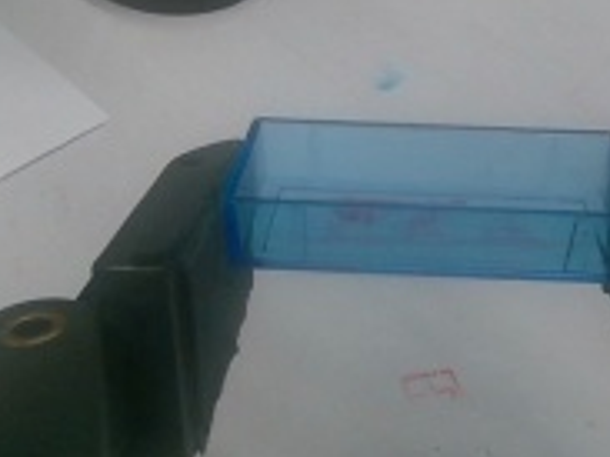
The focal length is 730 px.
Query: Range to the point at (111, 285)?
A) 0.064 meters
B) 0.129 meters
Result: A)
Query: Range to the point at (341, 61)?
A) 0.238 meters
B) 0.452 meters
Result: A)
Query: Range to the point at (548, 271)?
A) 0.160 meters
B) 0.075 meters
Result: B)
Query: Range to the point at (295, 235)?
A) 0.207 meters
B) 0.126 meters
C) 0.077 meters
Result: C)
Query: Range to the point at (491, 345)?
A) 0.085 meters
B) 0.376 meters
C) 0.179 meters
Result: C)
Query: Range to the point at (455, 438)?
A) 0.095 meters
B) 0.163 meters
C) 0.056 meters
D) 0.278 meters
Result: B)
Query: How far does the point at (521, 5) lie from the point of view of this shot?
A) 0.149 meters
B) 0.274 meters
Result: B)
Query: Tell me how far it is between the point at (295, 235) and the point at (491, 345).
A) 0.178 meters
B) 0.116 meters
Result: B)
